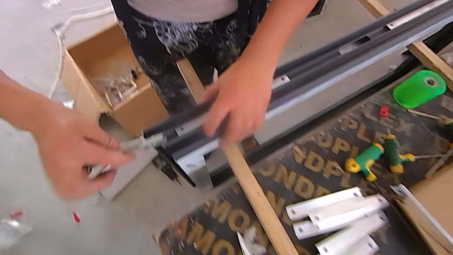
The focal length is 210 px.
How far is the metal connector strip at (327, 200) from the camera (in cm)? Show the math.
Opposite edges: (287, 214), (361, 193)
Real size across the line of sight: about 13.3 cm
Apparent size = sqrt((361 - 287)^2 + (214 - 193)^2) = 77 px
Distance from the camera = focal length * real size / apparent size = 210 * 13.3 / 77 = 36.3 cm
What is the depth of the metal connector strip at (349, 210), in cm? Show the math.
Opposite edges: (313, 224), (386, 200)
Real size across the line of sight: about 13.0 cm
Apparent size = sqrt((386 - 313)^2 + (224 - 200)^2) = 77 px
Distance from the camera = focal length * real size / apparent size = 210 * 13.0 / 77 = 35.5 cm
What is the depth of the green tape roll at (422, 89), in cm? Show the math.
Opposite edges: (394, 101), (441, 77)
Real size across the line of sight: about 10.6 cm
Apparent size = sqrt((441 - 394)^2 + (101 - 77)^2) = 53 px
Distance from the camera = focal length * real size / apparent size = 210 * 10.6 / 53 = 42.0 cm
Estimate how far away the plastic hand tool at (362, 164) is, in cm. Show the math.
Opposite edges: (381, 145), (365, 179)
Real size across the line of sight: about 6.7 cm
Apparent size = sqrt((381 - 365)^2 + (179 - 145)^2) = 38 px
Distance from the camera = focal length * real size / apparent size = 210 * 6.7 / 38 = 37.0 cm
